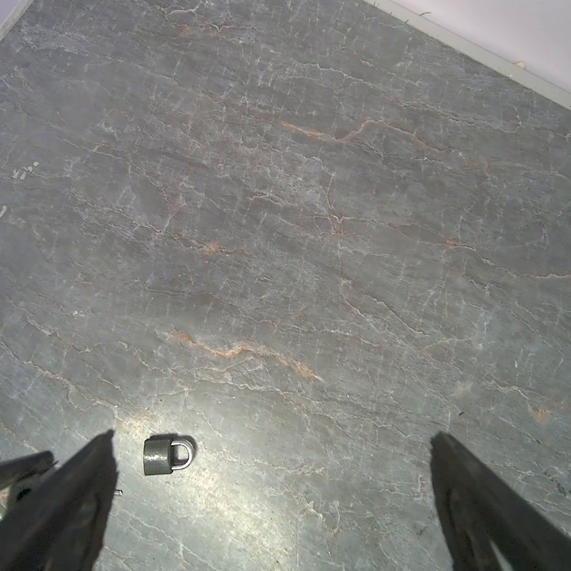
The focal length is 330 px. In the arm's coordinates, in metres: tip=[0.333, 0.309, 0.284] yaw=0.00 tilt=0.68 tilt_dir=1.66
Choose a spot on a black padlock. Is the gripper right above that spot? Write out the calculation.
Black padlock: at (159, 461)
Spot straight below the gripper: (285, 370)
Error right in the picture: about -0.131 m
Error up in the picture: about -0.084 m
Picture right, in the arm's axes = (cos(yaw), sin(yaw)) = (cos(0.00), sin(0.00)) = (1.000, 0.000)
Picture up, in the arm's axes = (-sin(yaw), cos(yaw)) = (0.000, 1.000)
Move = error right * picture right + error up * picture up = -0.131 * (1.000, 0.000) + (-0.084) * (0.000, 1.000) = (-0.131, -0.084) m
New position = tip + move = (0.333, 0.309) + (-0.131, -0.084) = (0.202, 0.225) m
Length of the move = sqrt((-0.131)^2 + (-0.084)^2) = 0.156 m
Lined up (within 0.02 m)? 0.156 >= 0.02, so no
